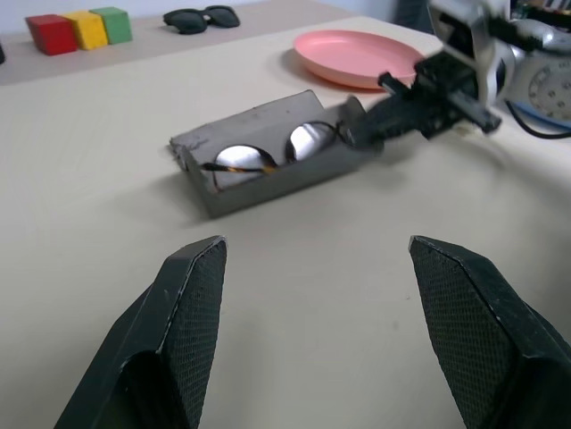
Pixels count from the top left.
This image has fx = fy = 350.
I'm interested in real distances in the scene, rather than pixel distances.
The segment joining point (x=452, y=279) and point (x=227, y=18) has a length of 27.1 inches.
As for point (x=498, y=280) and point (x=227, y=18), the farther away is point (x=227, y=18).
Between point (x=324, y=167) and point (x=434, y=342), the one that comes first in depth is point (x=434, y=342).
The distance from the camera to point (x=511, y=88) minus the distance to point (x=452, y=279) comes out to 9.2 inches.
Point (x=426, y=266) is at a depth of 3.7 inches.
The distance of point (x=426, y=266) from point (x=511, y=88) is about 11.9 inches.
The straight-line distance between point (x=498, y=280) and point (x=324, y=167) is 8.8 inches.
